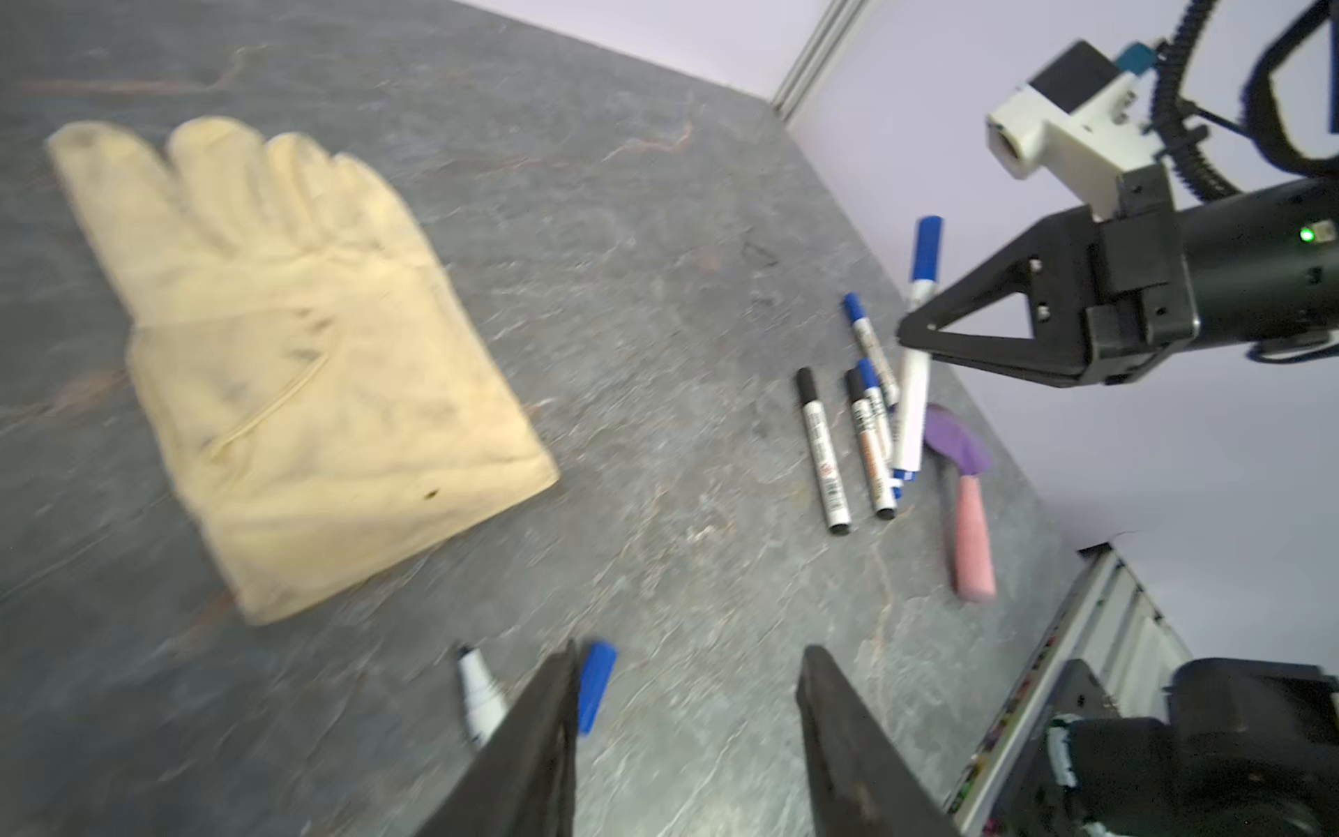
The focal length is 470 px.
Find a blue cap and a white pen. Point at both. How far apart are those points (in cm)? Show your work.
Blue cap: pixel (923, 257), depth ≈ 25.8 cm
White pen: pixel (485, 704), depth ≈ 18.9 cm
Gap in the image plane ≈ 28.4 cm
Depth gap = 25.8 - 18.9 = 6.9 cm
Distance = √(gap in the image plane² + depth gap²) = √(28.4² + 6.9²) = 29.2 cm
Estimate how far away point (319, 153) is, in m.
0.270
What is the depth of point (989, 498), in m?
0.475
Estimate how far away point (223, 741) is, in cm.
16.0
